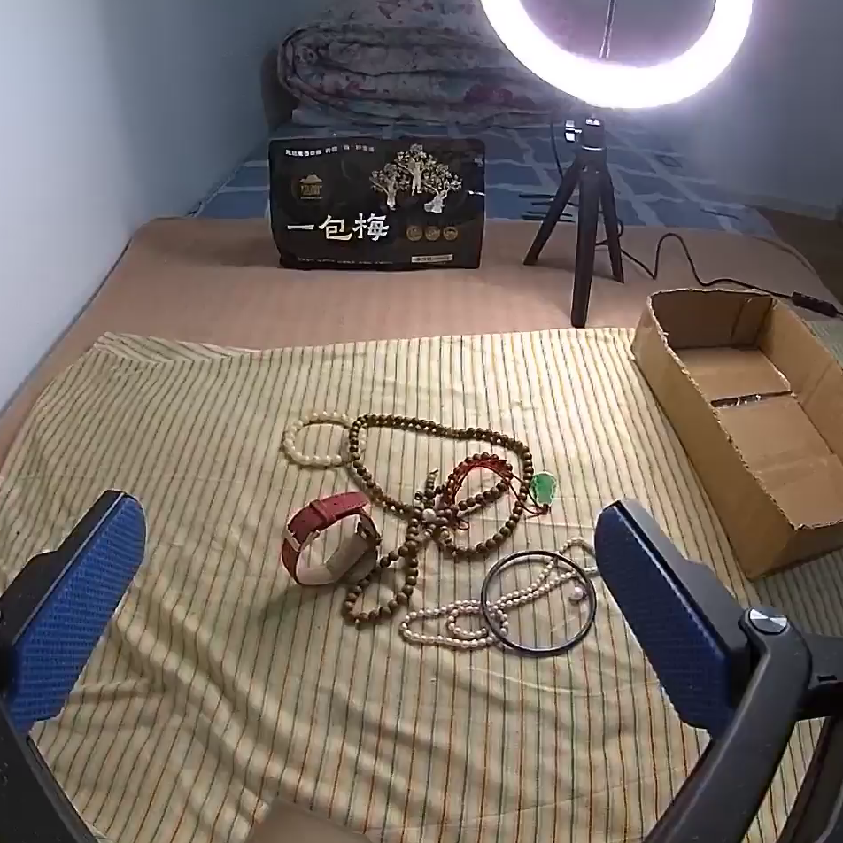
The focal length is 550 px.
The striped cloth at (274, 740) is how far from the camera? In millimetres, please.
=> roughly 227 millimetres
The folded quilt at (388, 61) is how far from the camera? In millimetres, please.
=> roughly 1127 millimetres
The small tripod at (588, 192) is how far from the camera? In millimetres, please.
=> roughly 491 millimetres
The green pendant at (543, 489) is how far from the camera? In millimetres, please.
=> roughly 351 millimetres
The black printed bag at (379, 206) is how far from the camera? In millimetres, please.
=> roughly 582 millimetres
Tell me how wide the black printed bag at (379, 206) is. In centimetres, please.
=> roughly 14.6 centimetres
